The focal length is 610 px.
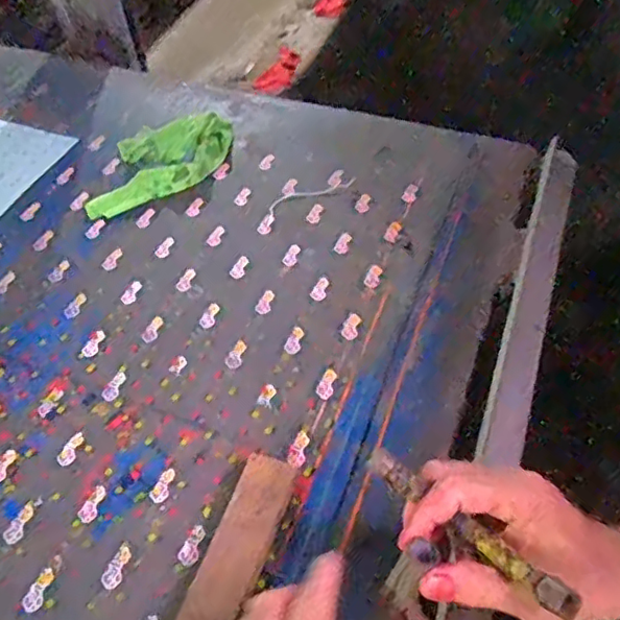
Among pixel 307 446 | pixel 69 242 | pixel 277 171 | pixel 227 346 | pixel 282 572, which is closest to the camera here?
pixel 282 572

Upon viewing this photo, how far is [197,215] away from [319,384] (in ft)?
0.963

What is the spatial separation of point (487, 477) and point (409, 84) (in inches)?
70.08

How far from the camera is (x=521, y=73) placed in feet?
5.374

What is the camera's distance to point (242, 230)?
76.0cm

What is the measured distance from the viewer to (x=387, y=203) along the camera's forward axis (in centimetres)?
78.8

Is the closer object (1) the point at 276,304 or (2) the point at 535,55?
(1) the point at 276,304

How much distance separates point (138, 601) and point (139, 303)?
1.041ft

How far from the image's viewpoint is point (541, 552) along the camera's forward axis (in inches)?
14.14

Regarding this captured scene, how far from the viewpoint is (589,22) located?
1476mm

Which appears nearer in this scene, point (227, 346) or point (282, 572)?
point (282, 572)

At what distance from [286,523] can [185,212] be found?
0.425 metres

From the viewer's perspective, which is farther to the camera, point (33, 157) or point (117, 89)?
point (117, 89)

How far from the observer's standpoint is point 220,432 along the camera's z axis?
0.581m

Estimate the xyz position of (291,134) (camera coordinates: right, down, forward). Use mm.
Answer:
(-26, -251, 874)

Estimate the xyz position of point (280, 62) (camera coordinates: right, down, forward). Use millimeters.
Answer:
(-133, -1112, 2747)

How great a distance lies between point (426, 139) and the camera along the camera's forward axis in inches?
33.25

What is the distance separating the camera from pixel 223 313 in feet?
2.228

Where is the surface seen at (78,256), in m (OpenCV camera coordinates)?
(-0.279, -0.065, 0.738)

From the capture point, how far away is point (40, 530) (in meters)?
0.532

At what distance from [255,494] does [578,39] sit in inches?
58.08

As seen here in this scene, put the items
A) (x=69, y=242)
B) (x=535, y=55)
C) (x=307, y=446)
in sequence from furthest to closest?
(x=535, y=55) > (x=69, y=242) > (x=307, y=446)

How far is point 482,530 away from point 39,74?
1.004 metres
